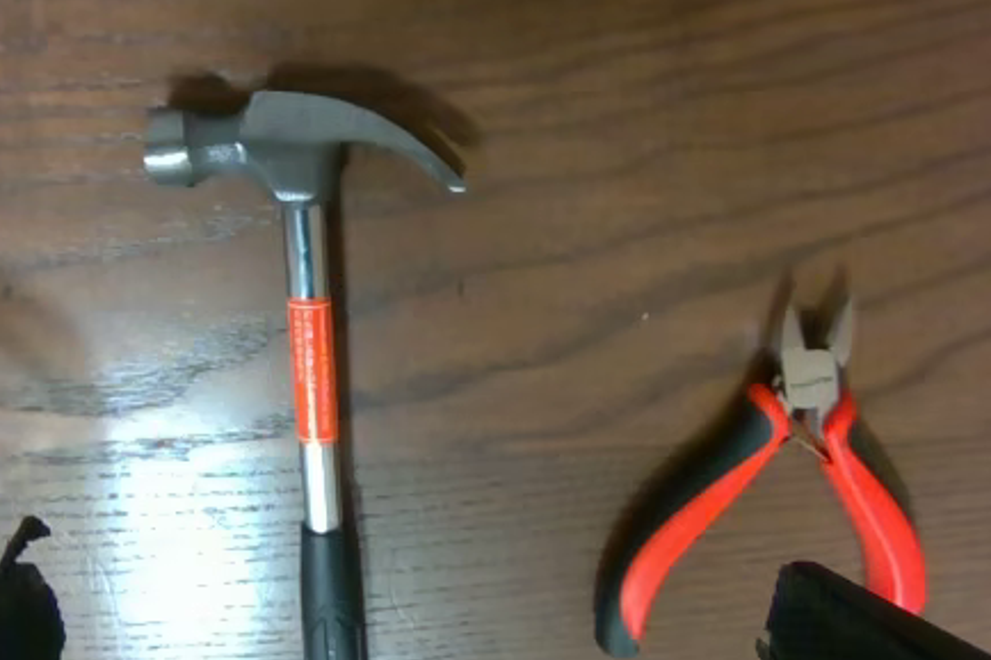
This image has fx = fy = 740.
Prompt: If the camera were pointing due south, would the hammer at (272, 142) be west or east of the pliers at (795, 405)?
Response: east

Prompt: If air were blown at the hammer at (272, 142) from the photo's middle outward, which way would the hammer at (272, 142) be pushed, left or right?
Response: left

Prompt: If the items were numbered upward starting from the bottom of the picture, which of the pliers at (795, 405) or the hammer at (272, 142) gets the larger number?
Response: the hammer

Prompt: After a pan to centre the pliers at (795, 405) that stops halfway, on which side of centre does the pliers at (795, 405) remain, left or right?
Response: right

